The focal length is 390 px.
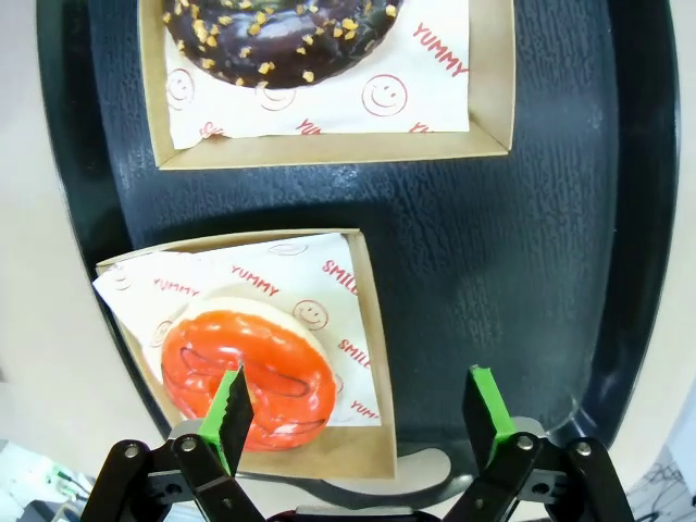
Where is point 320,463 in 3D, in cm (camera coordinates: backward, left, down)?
(-20.0, 1.8, 10.7)

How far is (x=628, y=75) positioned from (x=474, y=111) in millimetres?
77

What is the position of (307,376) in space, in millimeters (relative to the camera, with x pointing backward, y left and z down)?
(-160, 19, 45)

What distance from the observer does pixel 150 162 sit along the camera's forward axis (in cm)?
17.3

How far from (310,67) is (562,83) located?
0.104 meters

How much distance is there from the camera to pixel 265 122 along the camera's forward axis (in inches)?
5.85

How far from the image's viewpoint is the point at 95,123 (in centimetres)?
16.4

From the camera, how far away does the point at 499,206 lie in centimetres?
16.2

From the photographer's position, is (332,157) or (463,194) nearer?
(332,157)

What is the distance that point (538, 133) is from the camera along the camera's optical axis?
0.483ft

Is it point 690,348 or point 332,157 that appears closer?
point 332,157

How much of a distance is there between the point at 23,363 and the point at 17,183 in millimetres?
185

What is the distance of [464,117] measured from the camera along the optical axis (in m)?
0.141

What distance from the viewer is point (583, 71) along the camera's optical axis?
13.2 cm

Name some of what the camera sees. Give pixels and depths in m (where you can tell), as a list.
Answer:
- chocolate donut (283, 38): 0.108 m
- red donut (248, 375)

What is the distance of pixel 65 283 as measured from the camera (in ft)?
0.717

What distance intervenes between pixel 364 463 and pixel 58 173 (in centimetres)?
22.1
